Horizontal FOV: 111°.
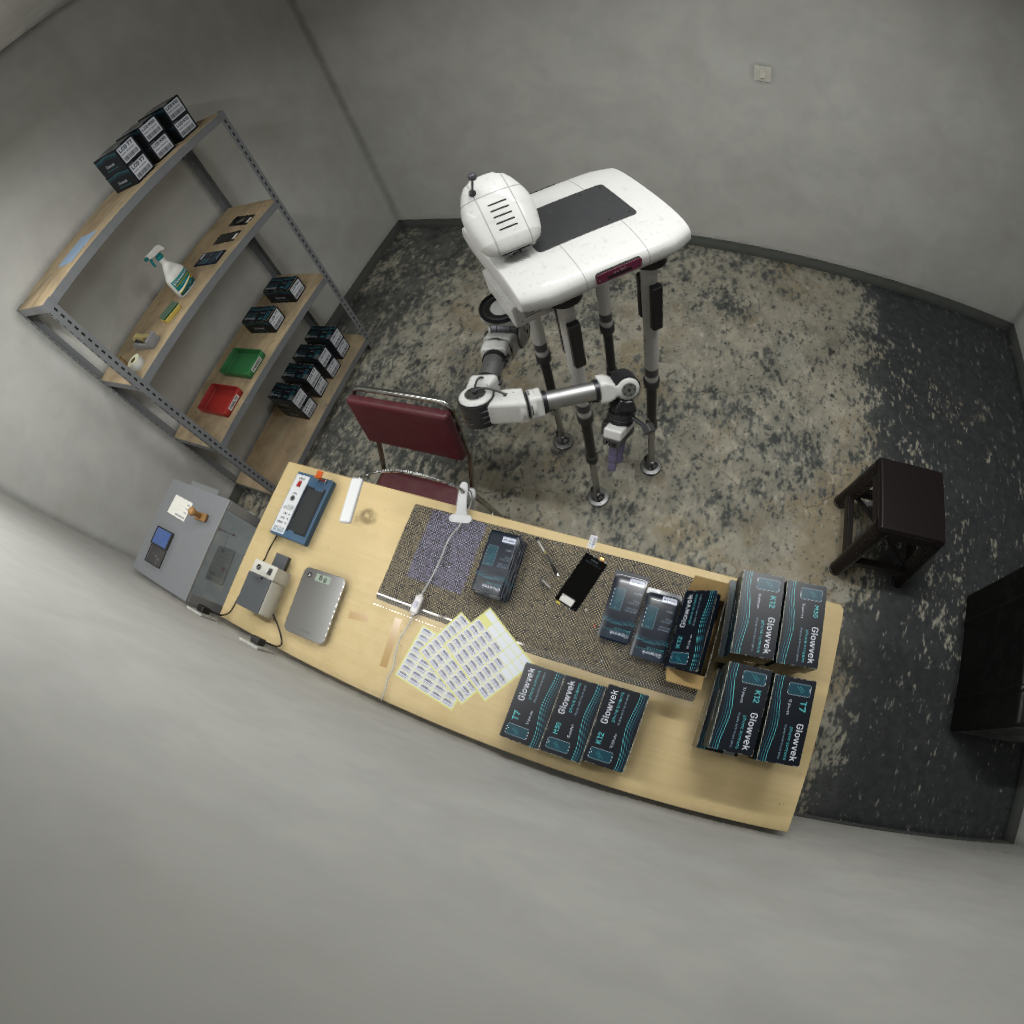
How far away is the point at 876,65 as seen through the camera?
51.64 inches

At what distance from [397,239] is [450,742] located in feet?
11.424

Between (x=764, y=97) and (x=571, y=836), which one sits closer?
(x=571, y=836)

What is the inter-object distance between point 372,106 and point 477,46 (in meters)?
0.856

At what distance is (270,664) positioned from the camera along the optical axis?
4.040ft

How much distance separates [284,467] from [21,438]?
1427 millimetres

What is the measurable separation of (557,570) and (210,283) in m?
1.835

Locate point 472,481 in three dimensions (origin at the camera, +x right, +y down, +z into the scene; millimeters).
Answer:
(-145, -112, 1924)

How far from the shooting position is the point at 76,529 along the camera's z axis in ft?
5.990

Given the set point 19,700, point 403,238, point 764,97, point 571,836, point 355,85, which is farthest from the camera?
point 403,238

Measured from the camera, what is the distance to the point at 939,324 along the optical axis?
2246 millimetres

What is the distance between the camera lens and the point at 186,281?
5.869ft

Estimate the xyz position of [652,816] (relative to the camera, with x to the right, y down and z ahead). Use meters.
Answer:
(0.307, 0.666, 0.991)

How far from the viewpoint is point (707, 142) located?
2.130 metres

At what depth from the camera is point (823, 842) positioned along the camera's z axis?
1.022 metres

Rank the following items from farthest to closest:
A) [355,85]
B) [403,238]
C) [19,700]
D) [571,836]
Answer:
[403,238] > [355,85] > [571,836] > [19,700]

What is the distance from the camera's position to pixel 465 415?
48.89 inches

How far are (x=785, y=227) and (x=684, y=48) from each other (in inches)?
46.40

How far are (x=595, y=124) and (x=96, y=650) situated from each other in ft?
9.928

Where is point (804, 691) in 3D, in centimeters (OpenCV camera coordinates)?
(65.1, 40.0, 100.1)

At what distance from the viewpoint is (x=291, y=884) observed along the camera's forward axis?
0.269m

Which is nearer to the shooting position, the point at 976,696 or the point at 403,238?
the point at 976,696

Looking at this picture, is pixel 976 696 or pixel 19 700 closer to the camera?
pixel 19 700
